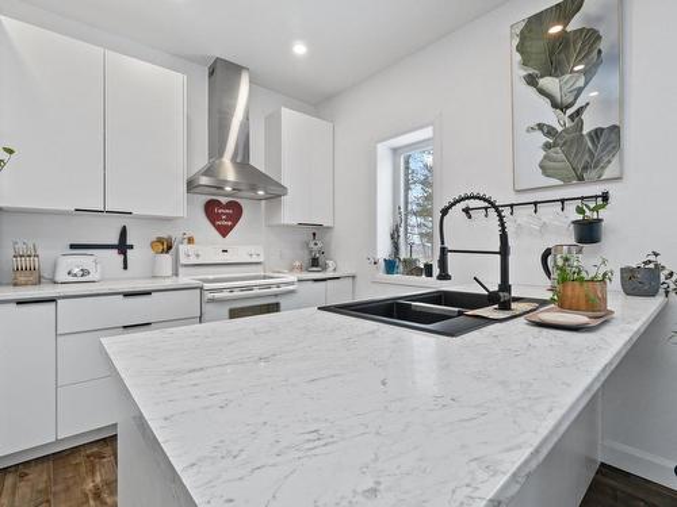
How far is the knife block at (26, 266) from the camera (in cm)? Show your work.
Endpoints: (24, 241), (25, 285)
Actual span ≈ 27.2 cm
Span in pixels = sqrt((25 - 24)^2 + (285 - 241)^2) = 44 px
Focal length ≈ 350 px
Depth = focal length * actual span / span in pixels = 350 * 27.2 / 44 = 216.4 cm
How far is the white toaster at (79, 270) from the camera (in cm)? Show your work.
Endpoints: (54, 268), (100, 268)
Actual span ≈ 29.6 cm
Span in pixels = 100 - 54 = 46 px
Depth = focal length * actual span / span in pixels = 350 * 29.6 / 46 = 225.2 cm
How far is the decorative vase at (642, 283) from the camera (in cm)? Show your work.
Endpoints: (620, 281), (661, 281)
Actual span ≈ 18.1 cm
Span in pixels = 661 - 620 = 41 px
Depth = focal length * actual span / span in pixels = 350 * 18.1 / 41 = 154.5 cm
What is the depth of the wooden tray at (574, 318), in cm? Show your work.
Endpoints: (526, 315), (607, 321)
Actual span ≈ 23.7 cm
Span in pixels = sqrt((607 - 526)^2 + (321 - 315)^2) = 81 px
Depth = focal length * actual span / span in pixels = 350 * 23.7 / 81 = 102.4 cm
